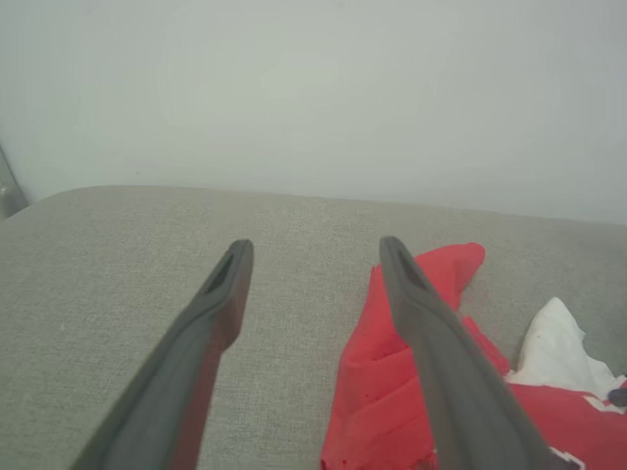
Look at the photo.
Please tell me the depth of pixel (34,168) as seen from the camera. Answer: 0.669 meters
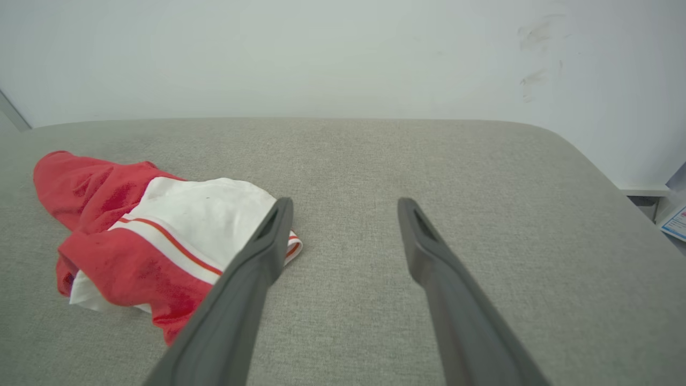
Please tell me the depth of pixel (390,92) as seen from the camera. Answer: 0.602 meters
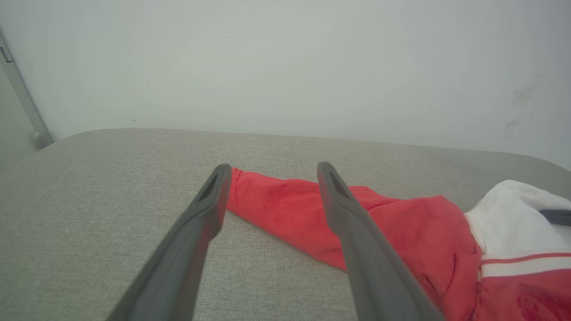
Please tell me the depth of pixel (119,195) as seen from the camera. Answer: 0.260 meters
